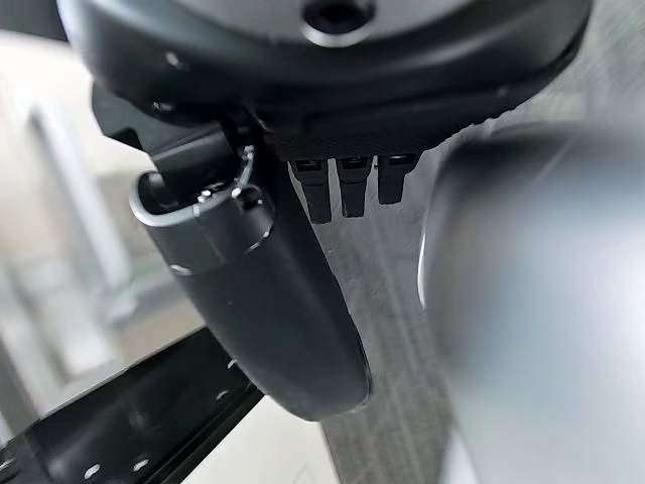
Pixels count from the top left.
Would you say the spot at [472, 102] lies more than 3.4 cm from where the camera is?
Yes

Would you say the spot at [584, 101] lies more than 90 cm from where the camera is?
No

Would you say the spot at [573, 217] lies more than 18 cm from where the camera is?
No

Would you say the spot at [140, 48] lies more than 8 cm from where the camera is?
No

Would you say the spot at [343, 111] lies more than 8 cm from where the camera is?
No

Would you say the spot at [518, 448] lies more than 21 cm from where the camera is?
No

